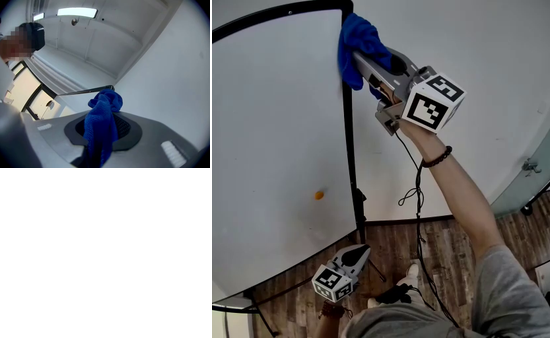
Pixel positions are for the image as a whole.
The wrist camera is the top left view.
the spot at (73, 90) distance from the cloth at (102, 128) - 1.2 m.
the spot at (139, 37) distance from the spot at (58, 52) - 3.0 m.
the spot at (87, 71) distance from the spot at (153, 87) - 1.7 m.
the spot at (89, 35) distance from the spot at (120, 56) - 1.2 m.
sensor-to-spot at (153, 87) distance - 0.4 m.
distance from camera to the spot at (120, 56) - 1.6 m.
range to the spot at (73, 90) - 1.1 m.
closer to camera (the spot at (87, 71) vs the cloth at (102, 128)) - The cloth at (102, 128).
